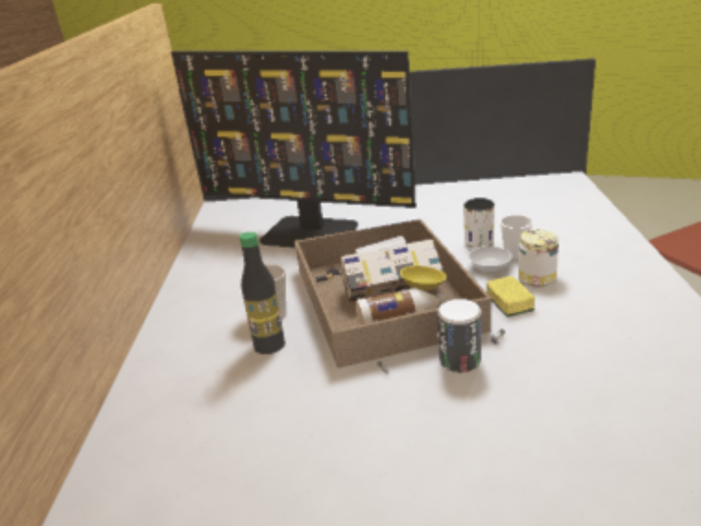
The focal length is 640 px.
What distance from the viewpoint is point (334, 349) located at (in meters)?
1.137

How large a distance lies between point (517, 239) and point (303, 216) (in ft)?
1.819

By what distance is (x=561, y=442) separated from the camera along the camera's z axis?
3.044ft

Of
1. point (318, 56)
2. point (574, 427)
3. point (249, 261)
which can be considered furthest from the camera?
point (318, 56)

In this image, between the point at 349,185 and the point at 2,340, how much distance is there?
87.4 cm

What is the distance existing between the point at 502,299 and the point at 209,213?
0.954 m

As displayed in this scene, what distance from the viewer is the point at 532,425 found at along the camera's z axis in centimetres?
96.7

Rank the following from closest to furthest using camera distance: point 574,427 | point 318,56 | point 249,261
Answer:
point 574,427
point 249,261
point 318,56

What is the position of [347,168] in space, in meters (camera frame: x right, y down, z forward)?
(-0.004, -0.223, 1.549)

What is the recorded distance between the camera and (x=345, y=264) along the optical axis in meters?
1.312

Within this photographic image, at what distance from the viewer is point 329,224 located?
169.9 centimetres

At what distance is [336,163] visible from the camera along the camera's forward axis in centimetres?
155.3

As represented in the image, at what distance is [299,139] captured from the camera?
61.36 inches

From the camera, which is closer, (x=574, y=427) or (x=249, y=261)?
(x=574, y=427)

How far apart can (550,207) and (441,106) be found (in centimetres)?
42.0

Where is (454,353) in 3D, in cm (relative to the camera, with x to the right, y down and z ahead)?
(17.8, 15.3, 108.0)

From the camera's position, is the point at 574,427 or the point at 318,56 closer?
the point at 574,427

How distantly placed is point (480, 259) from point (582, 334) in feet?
1.145

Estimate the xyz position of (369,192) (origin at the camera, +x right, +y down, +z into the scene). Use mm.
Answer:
(49, -168, 1557)

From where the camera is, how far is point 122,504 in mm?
925

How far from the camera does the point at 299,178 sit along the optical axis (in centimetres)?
160.8

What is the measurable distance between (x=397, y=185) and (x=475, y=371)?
571 millimetres
